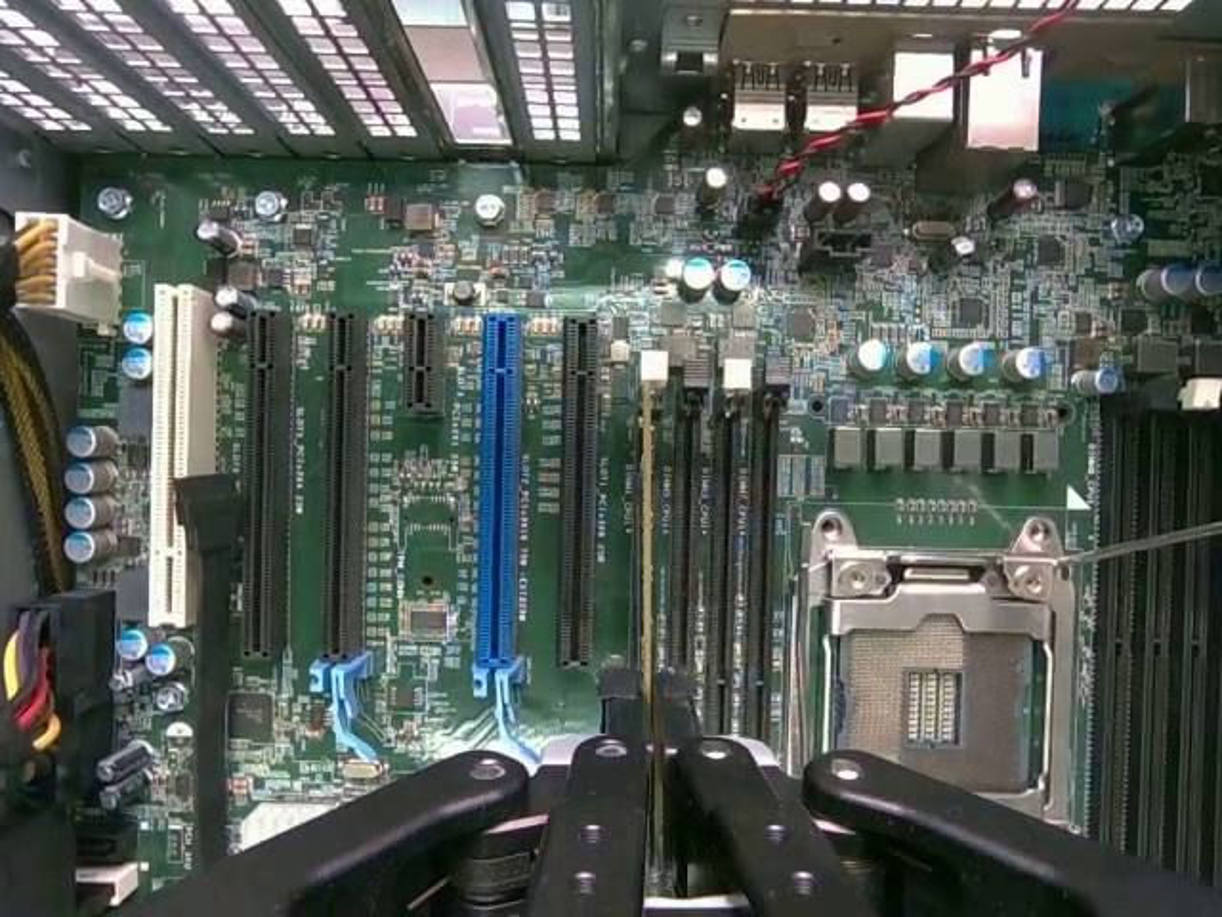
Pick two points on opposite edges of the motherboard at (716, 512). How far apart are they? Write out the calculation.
Real span ≈ 26.5 cm
Edges: (109, 523), (1097, 506)
Apparent span = sqrt((1097 - 109)^2 + (523 - 506)^2) = 988 px
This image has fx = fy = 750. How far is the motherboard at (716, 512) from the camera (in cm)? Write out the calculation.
Depth = focal length * real span / apparent span = 750 * 26.5 / 988 = 20.1 cm
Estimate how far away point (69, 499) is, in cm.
19.6
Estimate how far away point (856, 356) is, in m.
0.19
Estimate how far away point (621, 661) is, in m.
0.20
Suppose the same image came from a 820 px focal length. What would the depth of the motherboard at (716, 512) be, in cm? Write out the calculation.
Depth = focal length * real span / apparent span = 820 * 26.5 / 988 = 22.0 cm
